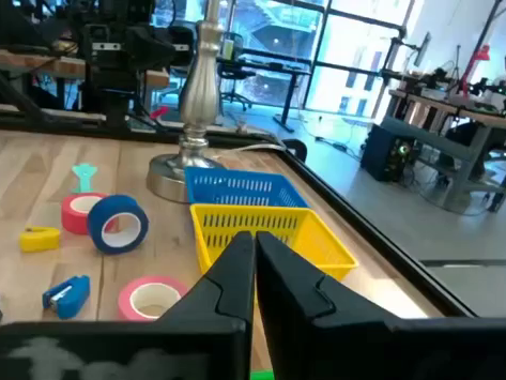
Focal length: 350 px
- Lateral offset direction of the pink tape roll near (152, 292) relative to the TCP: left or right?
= left
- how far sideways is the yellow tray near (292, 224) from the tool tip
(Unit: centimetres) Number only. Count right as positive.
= +6.7
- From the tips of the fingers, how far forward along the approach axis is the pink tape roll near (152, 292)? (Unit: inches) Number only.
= 6.4
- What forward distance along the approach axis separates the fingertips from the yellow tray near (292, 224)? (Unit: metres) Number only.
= 0.291
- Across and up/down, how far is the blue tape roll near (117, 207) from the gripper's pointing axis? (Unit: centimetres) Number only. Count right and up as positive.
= (-12.5, -8.4)
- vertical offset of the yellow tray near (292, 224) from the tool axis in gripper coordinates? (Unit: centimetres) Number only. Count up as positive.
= -13.1
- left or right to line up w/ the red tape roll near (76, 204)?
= left
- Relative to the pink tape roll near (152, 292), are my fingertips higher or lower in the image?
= higher
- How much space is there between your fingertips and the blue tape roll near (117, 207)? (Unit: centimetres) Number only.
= 27.8
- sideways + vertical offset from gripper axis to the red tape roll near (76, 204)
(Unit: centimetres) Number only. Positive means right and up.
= (-19.4, -10.6)
